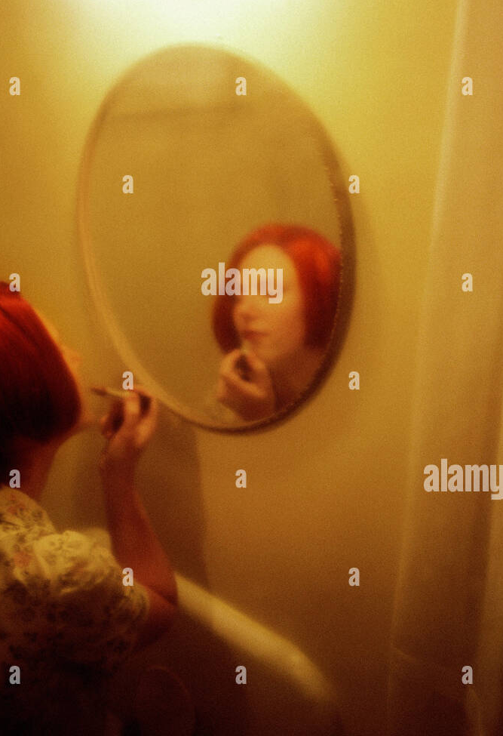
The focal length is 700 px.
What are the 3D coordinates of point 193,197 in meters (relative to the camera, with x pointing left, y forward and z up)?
(0.08, 1.00, 0.25)

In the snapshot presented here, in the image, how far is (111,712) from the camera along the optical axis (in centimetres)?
112

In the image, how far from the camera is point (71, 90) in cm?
104

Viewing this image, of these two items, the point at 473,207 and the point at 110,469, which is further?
the point at 110,469

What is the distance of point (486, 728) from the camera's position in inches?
35.4

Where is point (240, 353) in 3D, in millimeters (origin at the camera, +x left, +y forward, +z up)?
(15, 1010, 21)

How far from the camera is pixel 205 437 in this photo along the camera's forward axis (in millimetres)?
1070

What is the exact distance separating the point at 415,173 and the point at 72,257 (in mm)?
531

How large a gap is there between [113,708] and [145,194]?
2.58 feet

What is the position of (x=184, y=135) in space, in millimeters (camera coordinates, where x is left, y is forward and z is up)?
(95, 980, 330)

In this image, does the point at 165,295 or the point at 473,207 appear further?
the point at 165,295

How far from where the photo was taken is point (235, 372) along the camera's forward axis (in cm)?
102

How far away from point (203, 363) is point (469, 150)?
46 cm

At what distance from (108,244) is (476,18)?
59 cm

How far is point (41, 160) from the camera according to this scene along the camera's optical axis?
107cm

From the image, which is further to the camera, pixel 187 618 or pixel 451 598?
pixel 187 618

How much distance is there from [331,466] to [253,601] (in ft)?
0.81

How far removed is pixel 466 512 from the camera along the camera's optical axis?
0.88 meters

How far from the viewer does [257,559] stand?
1.08 meters

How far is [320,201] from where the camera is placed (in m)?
0.93

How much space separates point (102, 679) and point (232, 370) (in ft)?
1.40
